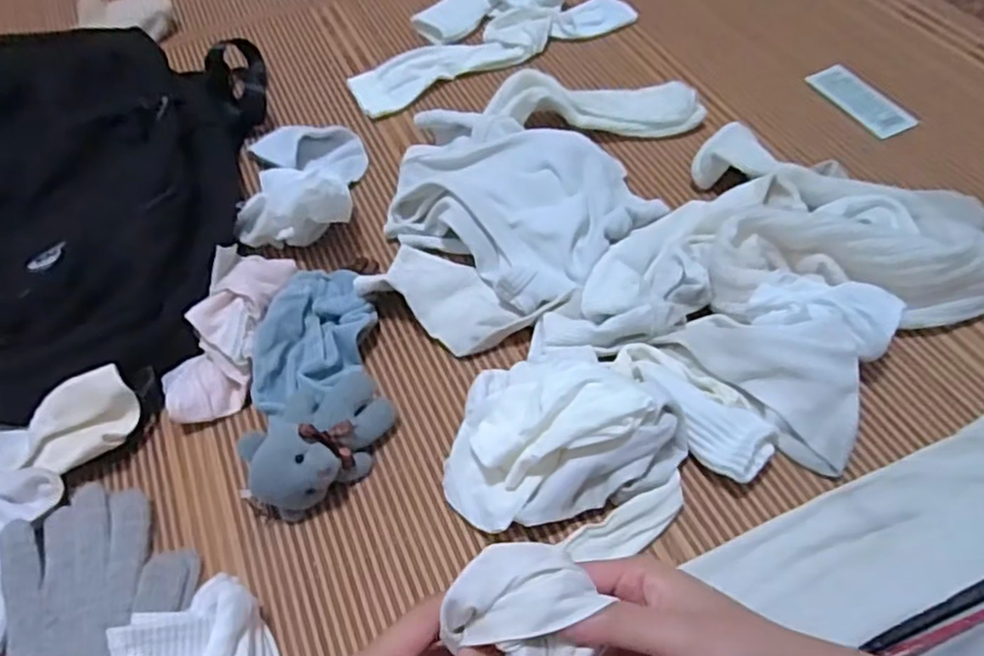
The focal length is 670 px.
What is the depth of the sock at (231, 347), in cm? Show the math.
Edges: (256, 255), (190, 426)
Real size ≈ 14.1 cm
Size in the image = sqrt((256 - 190)^2 + (426 - 255)^2) = 183 px
Distance from the camera = focal length * real size / size in the image = 670 * 14.1 / 183 = 51.6 cm
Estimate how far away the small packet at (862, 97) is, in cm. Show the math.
Edges: (820, 71), (903, 133)
Real size ≈ 9.8 cm
Size in the image = sqrt((903 - 820)^2 + (133 - 71)^2) = 104 px
Distance from the camera = focal length * real size / size in the image = 670 * 9.8 / 104 = 63.1 cm
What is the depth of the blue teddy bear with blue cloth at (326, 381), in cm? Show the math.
Edges: (337, 271), (299, 520)
Real size ≈ 18.5 cm
Size in the image = sqrt((337 - 299)^2 + (520 - 271)^2) = 252 px
Distance from the camera = focal length * real size / size in the image = 670 * 18.5 / 252 = 49.2 cm
